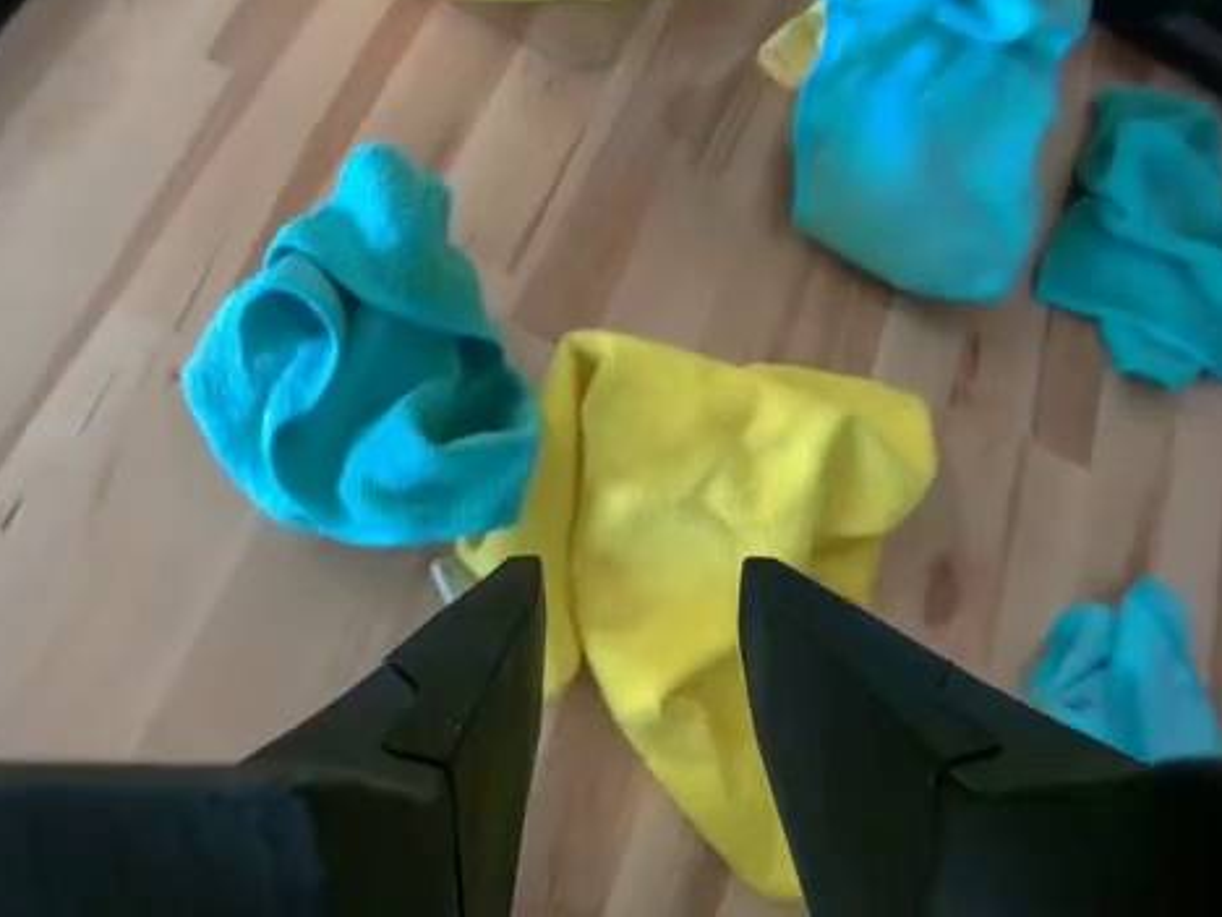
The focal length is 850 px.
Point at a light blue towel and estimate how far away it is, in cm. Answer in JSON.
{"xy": [925, 108], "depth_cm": 41.7}
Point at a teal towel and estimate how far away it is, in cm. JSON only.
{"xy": [356, 395], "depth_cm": 28.3}
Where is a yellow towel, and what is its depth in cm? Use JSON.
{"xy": [716, 461], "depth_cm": 32.5}
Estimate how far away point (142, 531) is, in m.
0.308
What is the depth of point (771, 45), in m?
0.451
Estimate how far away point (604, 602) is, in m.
0.332
